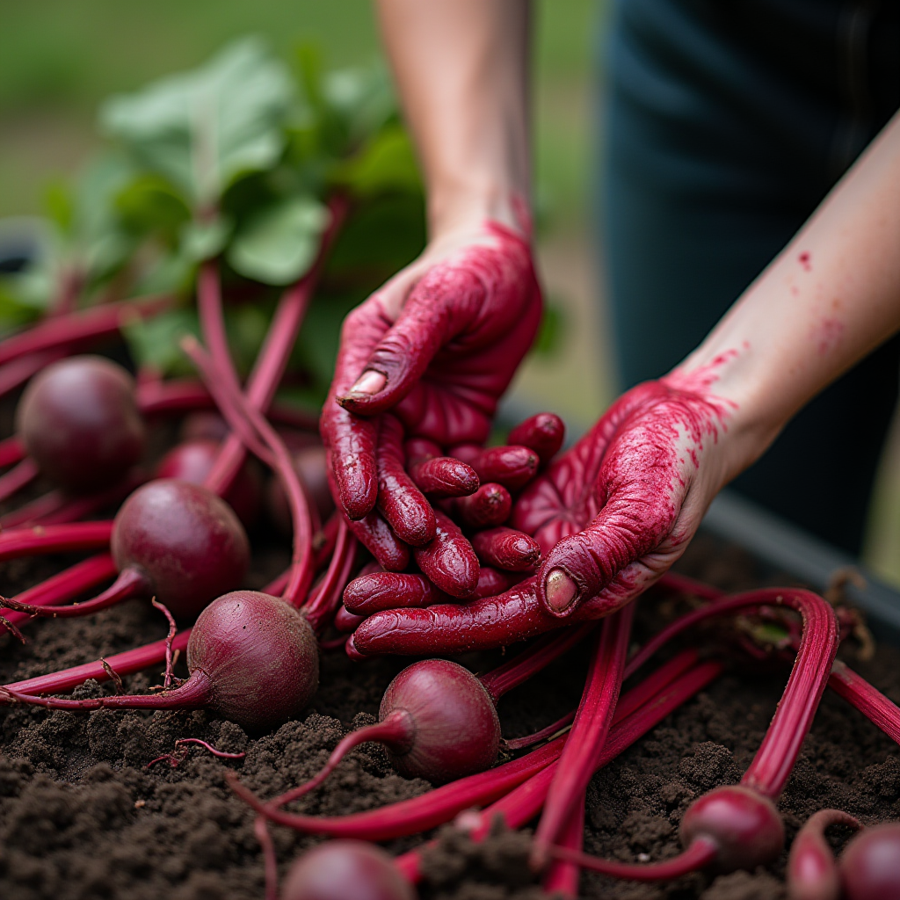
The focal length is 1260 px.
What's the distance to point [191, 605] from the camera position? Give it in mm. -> 492 millimetres.
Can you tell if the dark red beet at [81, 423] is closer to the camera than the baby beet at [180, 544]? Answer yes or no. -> No.
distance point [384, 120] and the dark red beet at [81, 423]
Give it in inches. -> 11.5 inches.
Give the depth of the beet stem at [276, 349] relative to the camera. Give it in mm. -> 631 millimetres.
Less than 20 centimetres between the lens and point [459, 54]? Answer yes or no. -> No.
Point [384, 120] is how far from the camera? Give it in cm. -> 74.8 centimetres.
